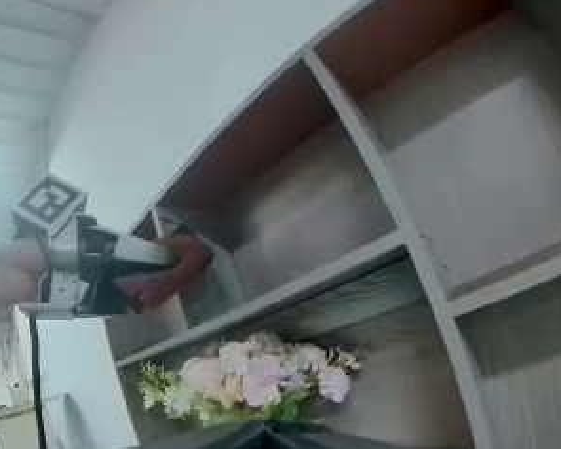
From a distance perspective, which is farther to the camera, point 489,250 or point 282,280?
point 282,280

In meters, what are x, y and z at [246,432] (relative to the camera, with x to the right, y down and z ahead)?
(-0.011, 0.072, 0.083)

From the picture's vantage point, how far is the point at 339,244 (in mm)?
393

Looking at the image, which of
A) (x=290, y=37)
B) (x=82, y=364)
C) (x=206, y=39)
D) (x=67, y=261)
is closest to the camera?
(x=67, y=261)

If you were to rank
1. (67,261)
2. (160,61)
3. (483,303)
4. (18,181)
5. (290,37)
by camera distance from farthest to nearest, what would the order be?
(18,181) → (160,61) → (290,37) → (67,261) → (483,303)

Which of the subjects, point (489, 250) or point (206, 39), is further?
point (206, 39)

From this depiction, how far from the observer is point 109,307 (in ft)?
0.976

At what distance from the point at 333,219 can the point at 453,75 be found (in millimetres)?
245

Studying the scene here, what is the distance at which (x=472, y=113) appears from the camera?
307 mm

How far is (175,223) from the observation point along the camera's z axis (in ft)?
1.488

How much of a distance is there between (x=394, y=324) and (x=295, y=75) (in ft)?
1.036

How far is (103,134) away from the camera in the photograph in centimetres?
99.4

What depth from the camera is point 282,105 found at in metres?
0.354

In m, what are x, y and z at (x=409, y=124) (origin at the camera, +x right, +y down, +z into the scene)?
(0.163, -0.130, 0.351)

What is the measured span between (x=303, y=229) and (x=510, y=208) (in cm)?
27.0

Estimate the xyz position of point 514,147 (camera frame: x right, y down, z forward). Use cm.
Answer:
(26.0, -9.5, 27.7)

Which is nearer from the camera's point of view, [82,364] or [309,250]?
[309,250]

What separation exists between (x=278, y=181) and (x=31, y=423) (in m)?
1.474

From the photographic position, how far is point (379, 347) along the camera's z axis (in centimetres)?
33.7

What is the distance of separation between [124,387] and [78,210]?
1.471 ft

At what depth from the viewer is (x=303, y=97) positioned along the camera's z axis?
1.155 feet

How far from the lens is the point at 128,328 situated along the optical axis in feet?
1.920

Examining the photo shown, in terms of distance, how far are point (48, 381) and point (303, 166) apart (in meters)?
2.602
